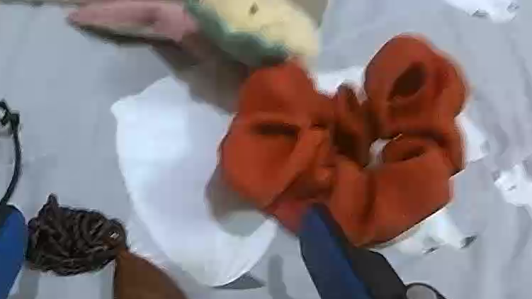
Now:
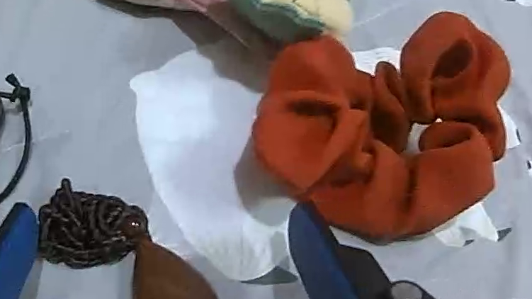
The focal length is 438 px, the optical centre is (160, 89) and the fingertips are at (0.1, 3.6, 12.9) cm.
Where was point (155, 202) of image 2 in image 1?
[133, 218]
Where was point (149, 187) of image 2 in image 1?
[127, 203]
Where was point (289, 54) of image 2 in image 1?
[256, 79]
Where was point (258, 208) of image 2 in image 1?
[228, 221]
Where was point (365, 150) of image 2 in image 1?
[326, 166]
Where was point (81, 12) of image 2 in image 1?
[67, 41]
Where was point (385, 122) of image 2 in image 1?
[346, 140]
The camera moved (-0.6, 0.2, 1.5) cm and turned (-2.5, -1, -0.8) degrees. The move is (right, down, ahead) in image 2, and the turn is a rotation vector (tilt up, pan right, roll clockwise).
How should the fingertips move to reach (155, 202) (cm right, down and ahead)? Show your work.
In image 1: (133, 218)
Lens distortion: small
With the camera's turn undone = (133, 218) rotated by (2.5, 1, 0.8) degrees = (139, 197)
Parallax in x = 139 - 155 = -16 px
Pixels from centre = 139 - 160 = -21 px
Depth = (focal length * move right - pixels from centre * move ahead) / parallax = (438 * (-0.6) - (-21) * 1.5) / (-16) = (-262.8 - (-31.5)) / (-16) = -231.3 / (-16) = 14.5 cm
Right of the camera = (x - centre x) * depth / focal length = (155 - 160) * 14.5 / 438 = -0.2 cm
Down from the camera = (y - centre y) * depth / focal length = (202 - 89) * 14.5 / 438 = 3.7 cm
Offset = (right, down, depth) - fingertips = (-0.2, 3.7, 14.5) - (0.1, 3.6, 12.9) = (-0.3, 0.1, 1.6) cm
Between the fingers? maybe
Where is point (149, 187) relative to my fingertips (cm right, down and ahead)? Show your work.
In image 1: (127, 203)
Lens distortion: too large to triangulate
Estimated depth ≈ 14.9 cm
Right of the camera = (x - centre x) * depth / focal length = (149 - 160) * 14.9 / 438 = -0.4 cm
Down from the camera = (y - centre y) * depth / focal length = (187 - 89) * 14.9 / 438 = 3.3 cm
Offset = (right, down, depth) - fingertips = (-0.4, 3.3, 14.9) - (0.1, 3.6, 12.9) = (-0.5, -0.3, 2.0) cm
Between the fingers? no
